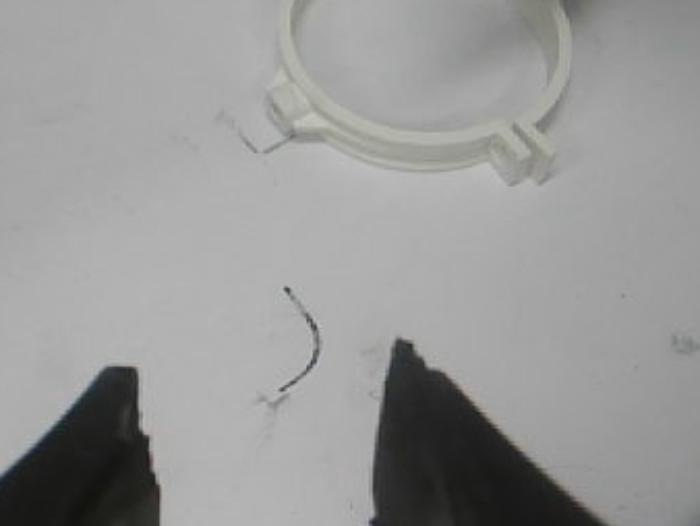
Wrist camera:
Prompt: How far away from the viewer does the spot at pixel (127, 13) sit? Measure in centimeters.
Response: 44.1 cm.

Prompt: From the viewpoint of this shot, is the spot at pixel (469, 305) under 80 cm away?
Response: Yes.

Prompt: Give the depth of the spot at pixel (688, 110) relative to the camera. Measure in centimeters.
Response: 43.7 cm.

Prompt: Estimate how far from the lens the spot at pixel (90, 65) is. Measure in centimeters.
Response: 42.7 cm.

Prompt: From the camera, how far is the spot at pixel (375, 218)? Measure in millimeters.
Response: 403 mm.

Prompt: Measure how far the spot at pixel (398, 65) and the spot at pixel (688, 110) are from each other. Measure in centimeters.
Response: 12.2 cm.

